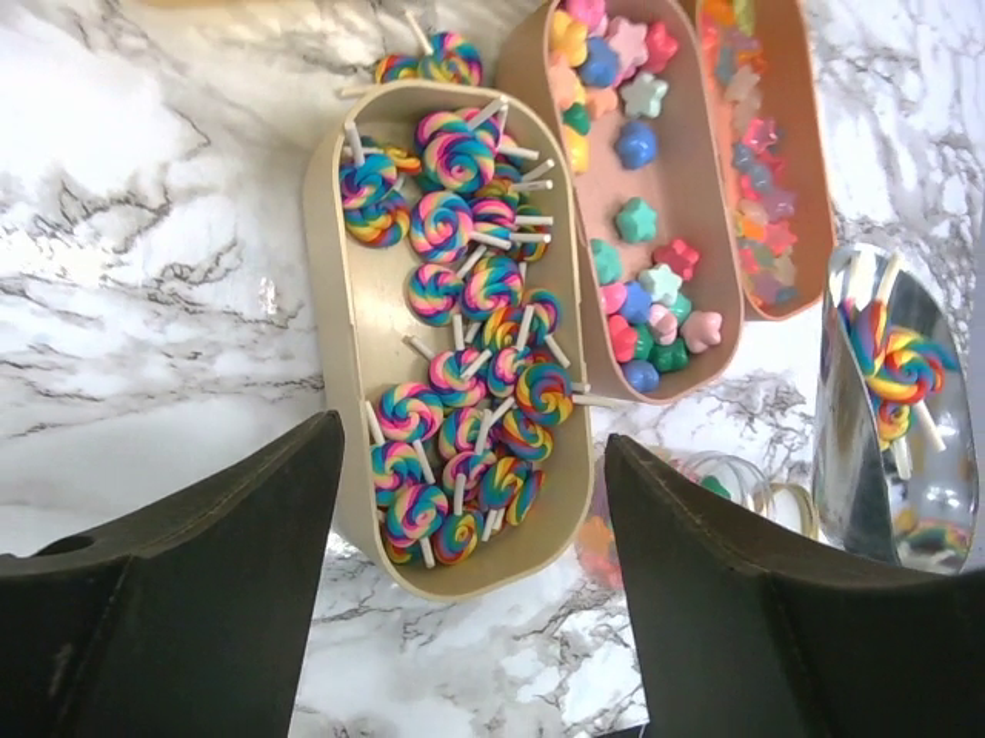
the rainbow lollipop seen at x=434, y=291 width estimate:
2.2 centimetres
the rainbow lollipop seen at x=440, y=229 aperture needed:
2.5 centimetres
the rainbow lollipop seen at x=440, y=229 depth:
24.3 centimetres
